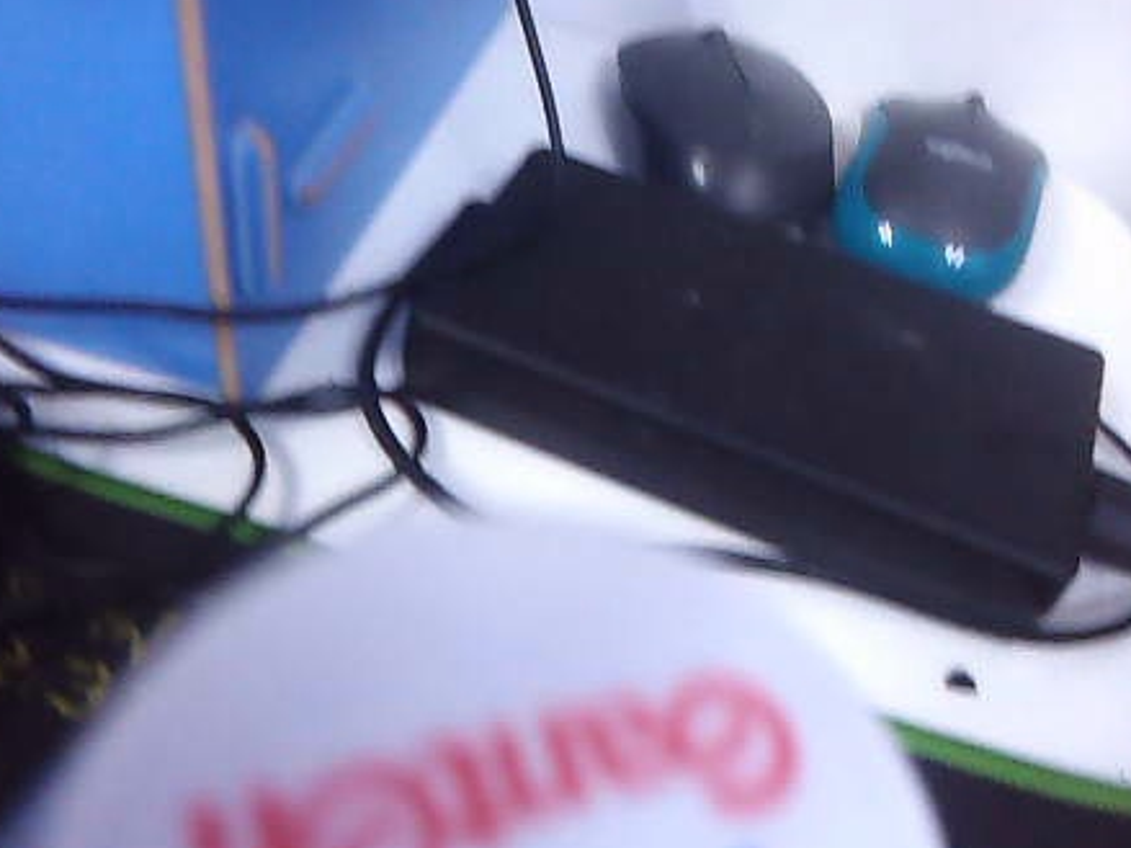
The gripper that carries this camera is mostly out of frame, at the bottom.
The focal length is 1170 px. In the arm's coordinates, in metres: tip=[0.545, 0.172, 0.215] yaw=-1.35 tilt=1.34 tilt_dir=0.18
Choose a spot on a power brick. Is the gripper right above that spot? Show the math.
Power brick: pixel (761, 377)
Going straight down, the gripper lands: below the picture
Offset right in the picture ≈ 0.059 m
Offset up in the picture ≈ 0.153 m
Picture right, in the arm's axes = (cos(yaw), sin(yaw)) = (cos(-1.35), sin(-1.35)) = (0.219, -0.976)
Picture up, in the arm's axes = (-sin(yaw), cos(yaw)) = (0.976, 0.219)
Move = offset right × picture right + offset up × picture up = 0.059 × (0.219, -0.976) + 0.153 × (0.976, 0.219) = (0.162, -0.024) m
Goal = tip + move = (0.545, 0.172) + (0.162, -0.024) = (0.707, 0.148) m
Length of the move = √(0.162² + (-0.024)²) = 0.164 m
Lined up (within 0.02 m)? 0.164 ≥ 0.02, so no
